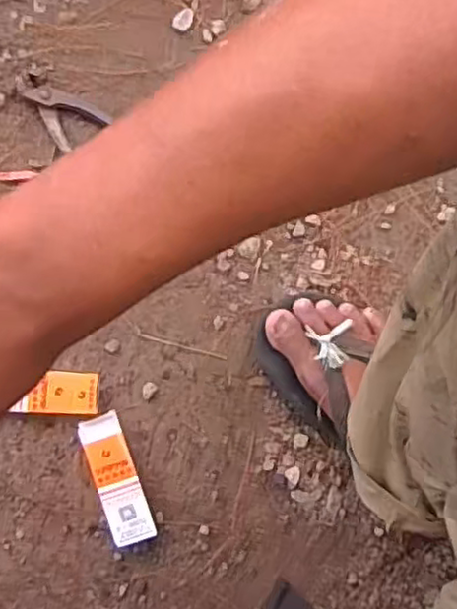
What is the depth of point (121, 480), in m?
0.639
